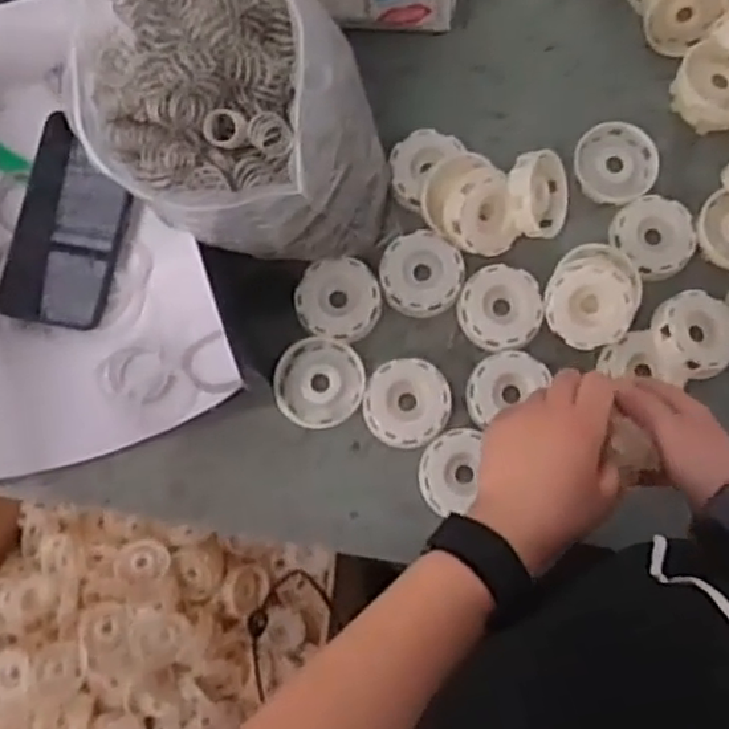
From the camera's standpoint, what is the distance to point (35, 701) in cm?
117.0

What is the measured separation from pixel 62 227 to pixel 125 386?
0.446 feet

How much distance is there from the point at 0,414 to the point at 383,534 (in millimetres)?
300

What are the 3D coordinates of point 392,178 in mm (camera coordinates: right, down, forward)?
(26, -154, 685)

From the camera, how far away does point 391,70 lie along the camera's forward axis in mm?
716

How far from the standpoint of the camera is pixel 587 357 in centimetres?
66.6

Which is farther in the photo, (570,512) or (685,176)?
(685,176)

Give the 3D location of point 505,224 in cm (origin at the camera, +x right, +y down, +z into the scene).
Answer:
(11.5, -11.3, 66.6)

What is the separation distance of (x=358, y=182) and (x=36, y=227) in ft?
0.840

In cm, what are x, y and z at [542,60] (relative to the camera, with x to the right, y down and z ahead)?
(15.6, -26.4, 70.3)

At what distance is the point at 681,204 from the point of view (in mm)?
671

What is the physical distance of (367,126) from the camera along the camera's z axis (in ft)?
1.993

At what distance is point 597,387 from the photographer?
1.664 feet

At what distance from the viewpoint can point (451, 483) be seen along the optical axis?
2.117ft

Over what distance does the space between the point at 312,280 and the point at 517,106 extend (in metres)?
0.229

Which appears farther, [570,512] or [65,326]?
[65,326]

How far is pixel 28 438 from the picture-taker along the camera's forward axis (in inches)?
26.58

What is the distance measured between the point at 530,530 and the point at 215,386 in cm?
30.3

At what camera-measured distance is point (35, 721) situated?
46.02 inches

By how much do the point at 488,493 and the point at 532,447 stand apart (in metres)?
0.037
